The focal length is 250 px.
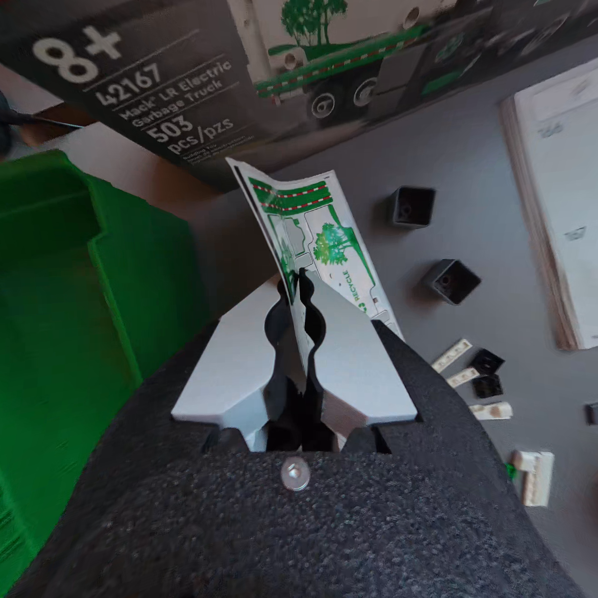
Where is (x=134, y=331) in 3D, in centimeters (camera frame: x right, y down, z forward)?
(-7.4, 1.5, 11.3)

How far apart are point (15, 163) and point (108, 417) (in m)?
0.230

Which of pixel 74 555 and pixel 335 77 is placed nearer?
pixel 74 555

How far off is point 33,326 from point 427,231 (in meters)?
0.346

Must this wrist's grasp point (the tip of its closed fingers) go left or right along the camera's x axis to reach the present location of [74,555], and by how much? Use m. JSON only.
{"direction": "left", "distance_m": 0.037}

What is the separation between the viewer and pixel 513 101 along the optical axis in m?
0.159

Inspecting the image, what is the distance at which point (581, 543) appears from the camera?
8.19 inches

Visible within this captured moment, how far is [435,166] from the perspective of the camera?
17.3 cm

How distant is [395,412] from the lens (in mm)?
65

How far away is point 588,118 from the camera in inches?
6.11

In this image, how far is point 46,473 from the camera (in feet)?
0.774

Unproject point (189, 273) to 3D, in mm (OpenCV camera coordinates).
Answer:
(-81, -18, 185)

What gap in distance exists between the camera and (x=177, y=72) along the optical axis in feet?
0.261

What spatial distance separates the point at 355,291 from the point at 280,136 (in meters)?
0.113

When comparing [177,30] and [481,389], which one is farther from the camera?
[481,389]

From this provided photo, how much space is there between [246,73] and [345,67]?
0.143 ft

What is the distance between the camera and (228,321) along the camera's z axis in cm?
9.5

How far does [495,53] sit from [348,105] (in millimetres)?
83

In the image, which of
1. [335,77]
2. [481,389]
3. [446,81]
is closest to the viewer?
[335,77]

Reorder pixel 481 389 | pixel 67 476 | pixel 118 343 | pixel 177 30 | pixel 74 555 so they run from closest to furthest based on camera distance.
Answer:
pixel 74 555
pixel 177 30
pixel 481 389
pixel 118 343
pixel 67 476

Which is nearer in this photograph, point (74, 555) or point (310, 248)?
point (74, 555)

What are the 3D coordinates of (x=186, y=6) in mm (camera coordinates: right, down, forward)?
(-28, -74, 63)

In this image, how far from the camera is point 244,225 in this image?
194 millimetres

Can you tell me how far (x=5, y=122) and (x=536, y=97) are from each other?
14.79 inches

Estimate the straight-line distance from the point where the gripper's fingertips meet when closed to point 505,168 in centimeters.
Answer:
15.7

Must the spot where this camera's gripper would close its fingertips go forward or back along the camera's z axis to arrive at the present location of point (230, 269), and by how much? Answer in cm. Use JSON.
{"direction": "forward", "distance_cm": 4.9}

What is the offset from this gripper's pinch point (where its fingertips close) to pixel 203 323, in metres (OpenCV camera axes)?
(-0.073, 0.033, 0.039)
